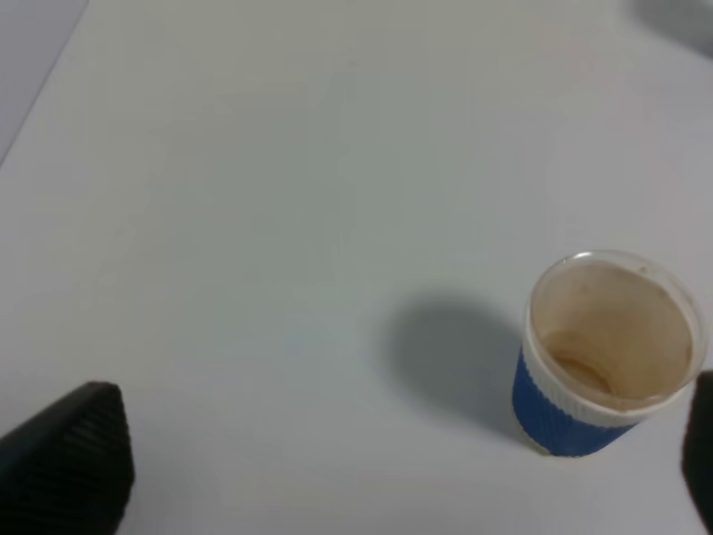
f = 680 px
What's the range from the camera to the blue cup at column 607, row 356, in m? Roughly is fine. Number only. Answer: 0.37
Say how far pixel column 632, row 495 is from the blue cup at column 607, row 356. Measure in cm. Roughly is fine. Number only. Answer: 8
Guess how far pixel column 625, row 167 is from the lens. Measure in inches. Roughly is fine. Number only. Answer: 20
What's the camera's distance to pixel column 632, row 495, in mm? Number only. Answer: 376
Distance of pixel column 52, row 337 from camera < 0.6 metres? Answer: yes
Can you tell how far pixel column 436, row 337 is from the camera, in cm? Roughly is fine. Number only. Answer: 43
